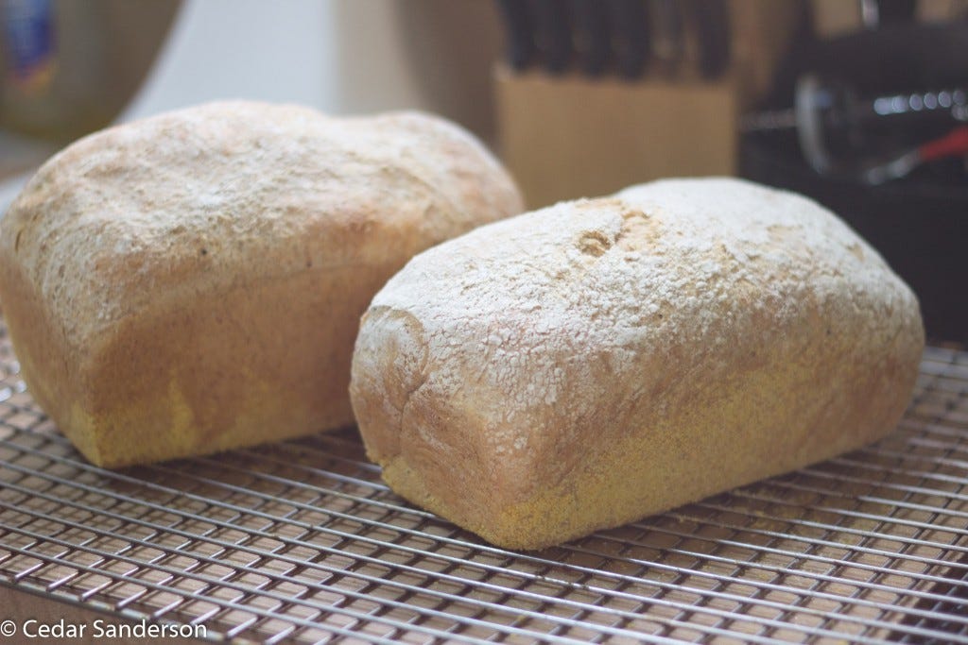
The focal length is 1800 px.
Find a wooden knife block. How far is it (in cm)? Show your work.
Position in the image: (611, 130)
Endpoints: (498, 134), (734, 127)
Size in the image = sqrt((734 - 498)**2 + (134 - 127)**2) = 236 px
Physical size ~ 12.8 cm
Distance = focal length * physical size / size in the image = 1800 * 12.8 / 236 = 97.6 cm
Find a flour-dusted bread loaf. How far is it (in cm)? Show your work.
Position in the image: (630, 357)
Endpoints: (354, 407), (916, 303)
Size in the image = sqrt((916 - 354)**2 + (407 - 303)**2) = 572 px
Physical size ~ 21.2 cm
Distance = focal length * physical size / size in the image = 1800 * 21.2 / 572 = 66.7 cm
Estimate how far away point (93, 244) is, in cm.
69.1
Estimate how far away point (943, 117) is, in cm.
87.0
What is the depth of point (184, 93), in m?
1.01
